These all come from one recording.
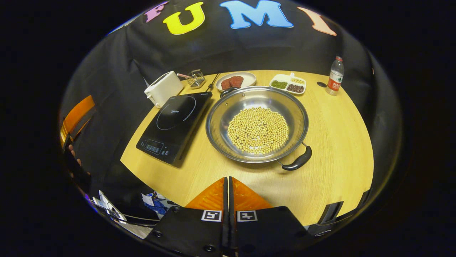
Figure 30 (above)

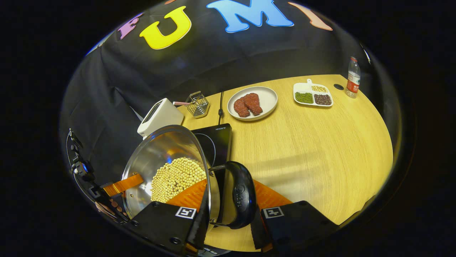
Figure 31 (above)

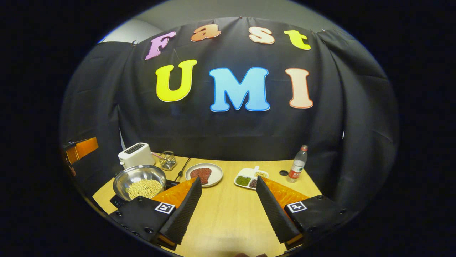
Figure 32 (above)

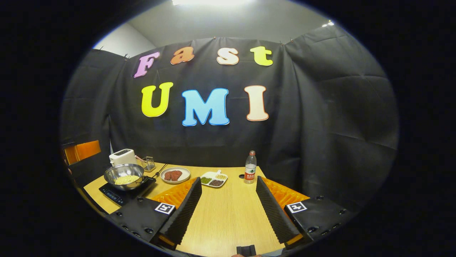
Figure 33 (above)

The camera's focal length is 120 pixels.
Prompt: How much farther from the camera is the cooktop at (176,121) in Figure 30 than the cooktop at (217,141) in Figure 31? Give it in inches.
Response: 2.4 inches

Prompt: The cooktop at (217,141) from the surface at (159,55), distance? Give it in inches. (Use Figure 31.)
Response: 24.5 inches

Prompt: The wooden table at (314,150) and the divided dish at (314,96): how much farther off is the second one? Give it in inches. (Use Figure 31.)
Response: 3.7 inches

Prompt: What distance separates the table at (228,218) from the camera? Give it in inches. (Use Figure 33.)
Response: 13.1 inches

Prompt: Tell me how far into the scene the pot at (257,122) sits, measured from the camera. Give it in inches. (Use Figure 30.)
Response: 14.0 inches

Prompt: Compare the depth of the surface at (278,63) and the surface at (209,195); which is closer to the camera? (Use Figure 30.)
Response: the surface at (209,195)

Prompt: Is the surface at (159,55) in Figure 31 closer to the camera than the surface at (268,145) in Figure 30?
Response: no

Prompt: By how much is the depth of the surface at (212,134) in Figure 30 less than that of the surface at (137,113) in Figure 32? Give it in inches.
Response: 16.4 inches

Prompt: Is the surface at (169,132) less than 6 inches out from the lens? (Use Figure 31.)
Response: no

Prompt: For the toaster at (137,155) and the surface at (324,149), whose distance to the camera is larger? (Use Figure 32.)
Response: the surface at (324,149)

